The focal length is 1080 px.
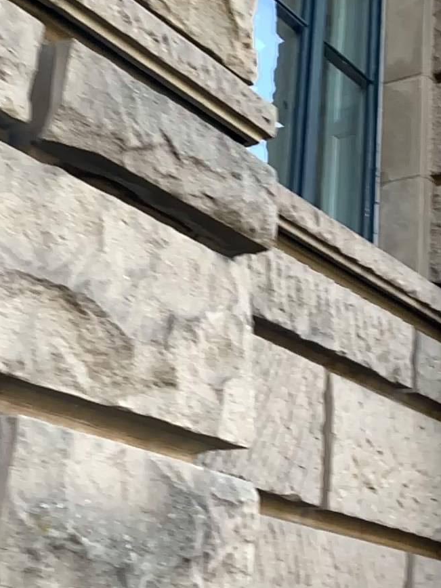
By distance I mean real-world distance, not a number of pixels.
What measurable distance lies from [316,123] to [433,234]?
666 millimetres

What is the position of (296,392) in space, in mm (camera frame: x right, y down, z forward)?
(251, 320, 3582)

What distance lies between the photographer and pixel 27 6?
2.31 metres

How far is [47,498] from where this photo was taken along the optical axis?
2.09 meters

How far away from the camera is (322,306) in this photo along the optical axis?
3.74 metres

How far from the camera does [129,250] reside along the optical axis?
2.43 metres

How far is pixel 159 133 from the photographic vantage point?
256cm

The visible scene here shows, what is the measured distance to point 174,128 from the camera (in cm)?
268

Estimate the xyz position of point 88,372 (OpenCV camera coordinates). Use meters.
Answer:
(-0.27, 0.16, 2.27)

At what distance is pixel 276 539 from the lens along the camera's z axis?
339cm

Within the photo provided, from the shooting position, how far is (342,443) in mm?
3742

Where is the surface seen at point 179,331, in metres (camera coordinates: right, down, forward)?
(-0.09, 0.08, 2.53)

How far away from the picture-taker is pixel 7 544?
2013 mm
